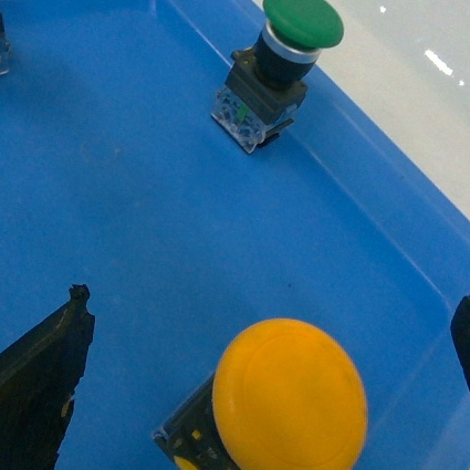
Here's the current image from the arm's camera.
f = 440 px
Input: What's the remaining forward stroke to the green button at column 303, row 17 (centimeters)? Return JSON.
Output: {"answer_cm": 13.0}
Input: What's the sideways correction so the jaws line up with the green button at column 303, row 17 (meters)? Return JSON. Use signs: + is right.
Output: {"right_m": 0.020}
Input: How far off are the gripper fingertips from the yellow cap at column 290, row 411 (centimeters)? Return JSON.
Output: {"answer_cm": 2.2}
